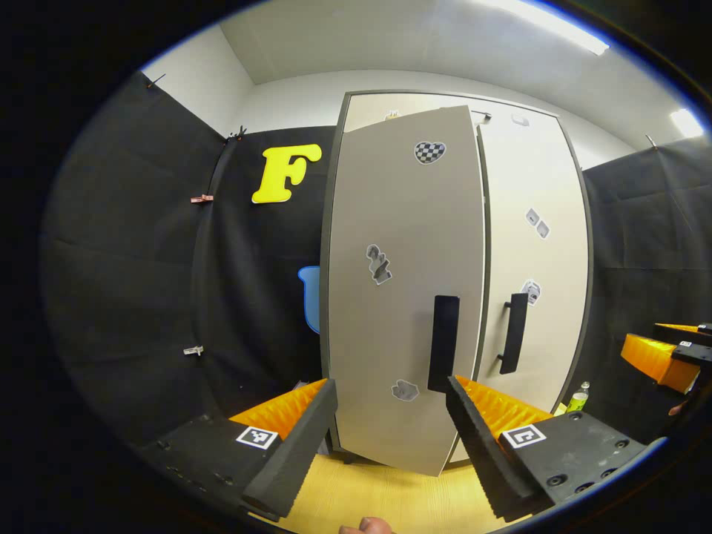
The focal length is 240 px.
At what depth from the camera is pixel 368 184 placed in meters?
0.373

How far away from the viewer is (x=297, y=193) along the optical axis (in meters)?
0.961

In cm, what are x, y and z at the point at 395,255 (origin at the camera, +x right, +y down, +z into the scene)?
(5.7, -1.9, 33.6)

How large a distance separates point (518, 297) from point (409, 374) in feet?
0.655

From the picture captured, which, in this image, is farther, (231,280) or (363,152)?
(231,280)

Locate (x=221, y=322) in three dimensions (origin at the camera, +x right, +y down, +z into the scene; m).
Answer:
(-0.617, 0.276, 0.921)

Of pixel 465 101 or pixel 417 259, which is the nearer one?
pixel 417 259

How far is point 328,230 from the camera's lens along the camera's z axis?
0.424 m

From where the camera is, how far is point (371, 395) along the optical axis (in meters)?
0.355

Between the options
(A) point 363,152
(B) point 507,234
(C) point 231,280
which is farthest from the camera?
(C) point 231,280

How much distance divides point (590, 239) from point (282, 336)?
107.8cm

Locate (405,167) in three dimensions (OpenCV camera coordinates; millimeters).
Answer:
(71, -174, 331)

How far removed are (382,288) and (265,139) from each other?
113.1 cm

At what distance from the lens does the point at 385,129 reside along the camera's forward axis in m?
0.357

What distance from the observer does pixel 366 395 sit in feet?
1.188

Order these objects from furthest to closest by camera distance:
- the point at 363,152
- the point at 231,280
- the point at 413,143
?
the point at 231,280, the point at 363,152, the point at 413,143

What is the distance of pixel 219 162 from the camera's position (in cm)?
97.0

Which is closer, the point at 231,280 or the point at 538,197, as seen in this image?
the point at 538,197

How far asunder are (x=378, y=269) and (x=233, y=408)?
1.143m

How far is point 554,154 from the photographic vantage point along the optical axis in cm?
27.0

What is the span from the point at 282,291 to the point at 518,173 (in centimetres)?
92.2

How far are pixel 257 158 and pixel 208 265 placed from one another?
61.2 cm

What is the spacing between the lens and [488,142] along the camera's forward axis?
27.7cm
